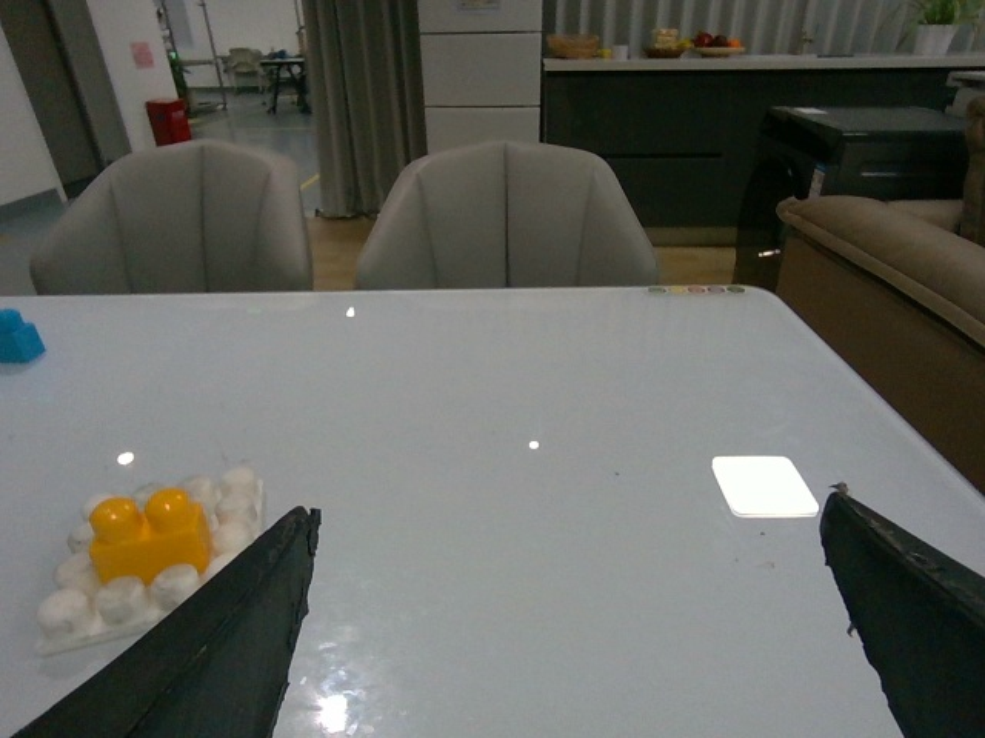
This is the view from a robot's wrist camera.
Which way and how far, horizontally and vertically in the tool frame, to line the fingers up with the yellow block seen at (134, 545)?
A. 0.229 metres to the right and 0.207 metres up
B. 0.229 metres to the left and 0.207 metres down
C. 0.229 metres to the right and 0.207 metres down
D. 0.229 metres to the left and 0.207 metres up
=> B.
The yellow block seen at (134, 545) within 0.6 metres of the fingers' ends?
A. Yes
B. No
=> A.
